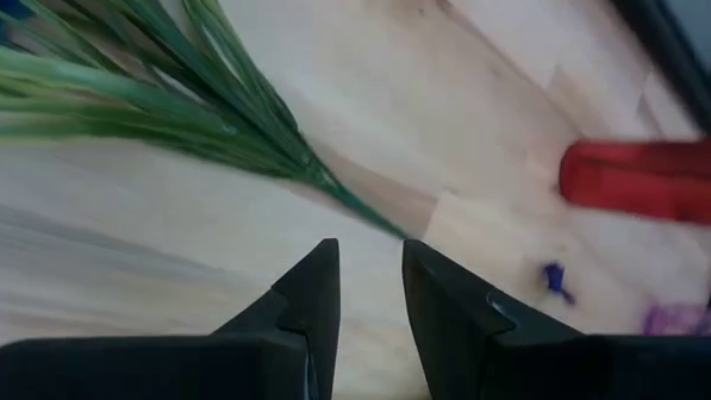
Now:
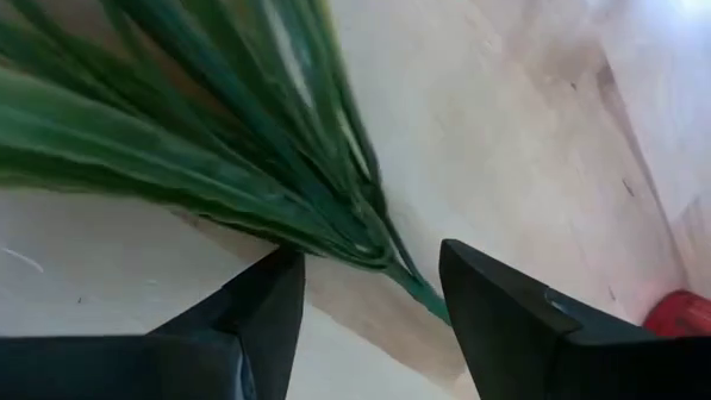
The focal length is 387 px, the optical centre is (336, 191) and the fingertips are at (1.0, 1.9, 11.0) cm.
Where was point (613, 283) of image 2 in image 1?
[519, 144]
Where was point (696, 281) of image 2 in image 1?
[588, 133]
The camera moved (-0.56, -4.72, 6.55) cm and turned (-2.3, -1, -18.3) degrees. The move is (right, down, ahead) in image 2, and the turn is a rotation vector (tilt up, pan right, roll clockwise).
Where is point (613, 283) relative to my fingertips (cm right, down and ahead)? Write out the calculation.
Match in image 1: (519, 144)
Lens distortion: small
With the camera's turn undone = (519, 144) rotated by (2.3, 1, 18.3) degrees = (536, 190)
Disparity in y = 190 - 283 = -93 px
Pixels from centre = 190 - 191 = -1 px
Depth = (focal length * move down - pixels from centre * move ahead) / disparity = (387 * (-4.72) - (-1) * 6.55) / (-93) = (-1826.64 - (-6.55)) / (-93) = -1820.09 / (-93) = 19.6 cm
Right of the camera ≈ 14.3 cm
Down from the camera ≈ 4.7 cm
Offset = (right, down, depth) - fingertips = (14.3, 4.7, 19.6) - (1.0, 1.9, 11.0) = (13.3, 2.8, 8.6) cm
Would closing now pinch that exact spot? no
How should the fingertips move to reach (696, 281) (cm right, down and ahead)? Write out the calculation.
Match in image 1: (588, 133)
Lens distortion: small
With the camera's turn undone = (588, 133) rotated by (2.3, 1, 18.3) degrees = (606, 201)
Disparity in x = 606 - 696 = -90 px
Pixels from centre = 606 - 336 = 270 px
Depth = (focal length * move right - pixels from centre * move ahead) / disparity = (387 * (-0.56) - 270 * 6.55) / (-90) = (-216.72 - 1768.5) / (-90) = -1985.22 / (-90) = 22.1 cm
Right of the camera ≈ 20.8 cm
Down from the camera ≈ 5.2 cm
Offset = (right, down, depth) - fingertips = (20.8, 5.2, 22.1) - (1.0, 1.9, 11.0) = (19.8, 3.3, 11.1) cm
Would closing now pinch that exact spot? no
